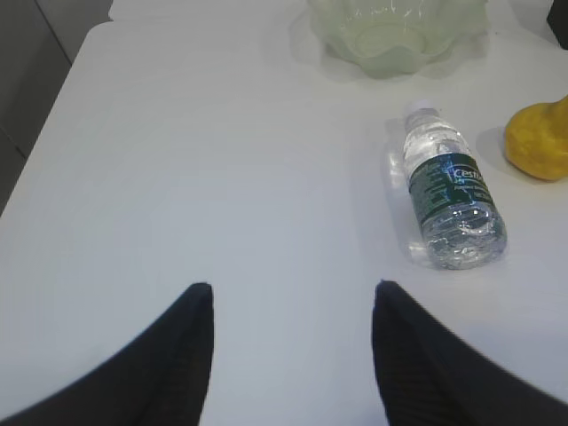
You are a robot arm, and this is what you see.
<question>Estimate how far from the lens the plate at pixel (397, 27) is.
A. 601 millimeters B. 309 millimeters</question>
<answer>A. 601 millimeters</answer>
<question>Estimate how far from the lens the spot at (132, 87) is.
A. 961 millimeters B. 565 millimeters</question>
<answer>B. 565 millimeters</answer>
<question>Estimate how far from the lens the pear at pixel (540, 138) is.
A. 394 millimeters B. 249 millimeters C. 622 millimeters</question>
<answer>A. 394 millimeters</answer>
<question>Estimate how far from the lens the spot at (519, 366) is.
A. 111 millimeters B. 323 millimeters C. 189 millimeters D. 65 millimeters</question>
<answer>B. 323 millimeters</answer>
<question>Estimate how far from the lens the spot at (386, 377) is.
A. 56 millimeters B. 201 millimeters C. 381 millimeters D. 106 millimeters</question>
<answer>D. 106 millimeters</answer>
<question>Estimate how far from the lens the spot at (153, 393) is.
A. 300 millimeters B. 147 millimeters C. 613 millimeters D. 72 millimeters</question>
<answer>D. 72 millimeters</answer>
